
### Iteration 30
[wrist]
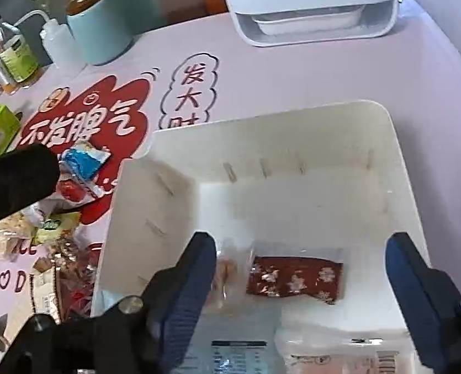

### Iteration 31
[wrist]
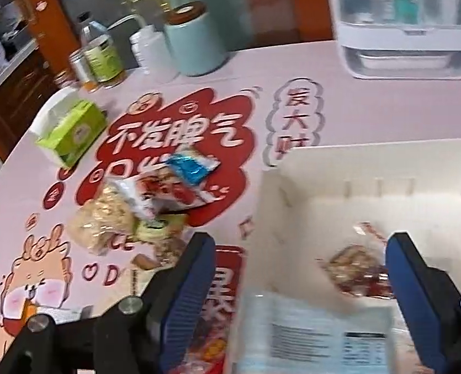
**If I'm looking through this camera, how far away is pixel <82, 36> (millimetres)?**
697 mm.

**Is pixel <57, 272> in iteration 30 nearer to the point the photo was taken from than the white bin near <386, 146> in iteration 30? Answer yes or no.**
No.

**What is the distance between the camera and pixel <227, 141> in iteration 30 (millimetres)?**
320 mm.

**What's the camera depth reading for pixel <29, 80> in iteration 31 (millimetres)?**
1505 mm.

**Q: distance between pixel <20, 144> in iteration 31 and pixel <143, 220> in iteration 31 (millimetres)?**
580 mm.

